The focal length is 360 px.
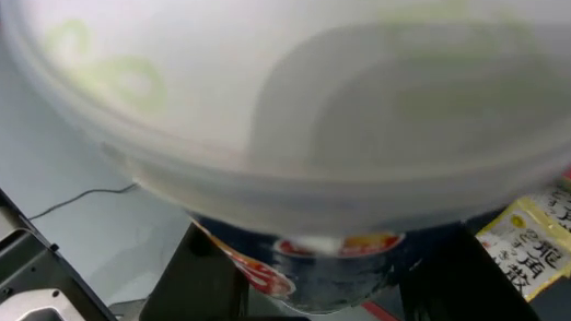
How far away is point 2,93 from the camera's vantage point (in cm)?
166.1

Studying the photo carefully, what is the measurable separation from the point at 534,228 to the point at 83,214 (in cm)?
136.0

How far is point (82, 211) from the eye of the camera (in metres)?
1.321

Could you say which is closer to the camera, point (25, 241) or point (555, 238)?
point (25, 241)

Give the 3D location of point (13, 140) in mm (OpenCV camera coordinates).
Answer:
(-1138, -84, 1515)

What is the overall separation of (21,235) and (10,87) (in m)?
1.589

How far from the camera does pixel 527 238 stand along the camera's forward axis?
61.7 cm

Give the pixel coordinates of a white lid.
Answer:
(312,86)

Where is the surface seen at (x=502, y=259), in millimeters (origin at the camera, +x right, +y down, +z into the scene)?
(367, 168, 605)

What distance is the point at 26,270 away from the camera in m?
0.465

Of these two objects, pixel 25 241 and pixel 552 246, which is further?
pixel 552 246

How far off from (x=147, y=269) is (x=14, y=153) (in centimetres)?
81.2

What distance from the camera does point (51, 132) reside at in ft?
4.983

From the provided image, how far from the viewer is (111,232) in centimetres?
127.0

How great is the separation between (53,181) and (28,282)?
1.097 meters

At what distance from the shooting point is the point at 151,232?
4.123 feet

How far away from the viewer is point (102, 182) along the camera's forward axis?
137.6cm
